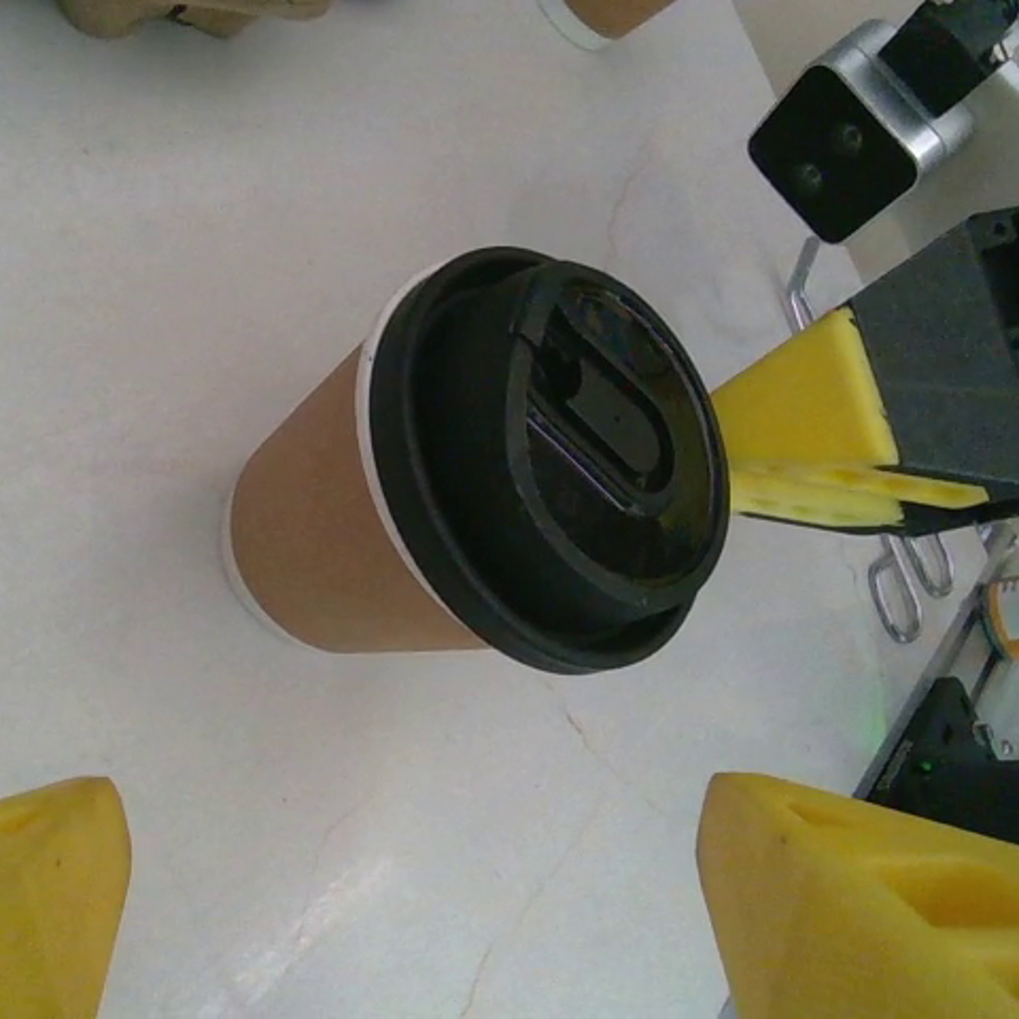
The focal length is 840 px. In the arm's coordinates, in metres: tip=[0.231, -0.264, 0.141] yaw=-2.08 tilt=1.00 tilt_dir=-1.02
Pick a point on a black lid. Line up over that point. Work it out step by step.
Black lid: at (550, 485)
Where the gripper would land: (73, 830)
Offset right in the image ~ 0.045 m
Offset up in the image ~ 0.058 m
Image right, in the arm's axes = (cos(yaw), sin(yaw)) = (cos(-2.08), sin(-2.08)) = (-0.487, -0.873)
Image up, in the arm's axes = (-sin(yaw), cos(yaw)) = (0.873, -0.487)
Move = offset right * image right + offset up * image up = 0.045 * (-0.487, -0.873) + 0.058 * (0.873, -0.487) = (0.029, -0.068) m
Goal = tip + move = (0.231, -0.264) + (0.029, -0.068) = (0.260, -0.332) m
Distance to move = sqrt(0.029**2 + (-0.068)**2) = 0.074 m
Lined up already (within 0.02 m)? 0.074 >= 0.02, so no
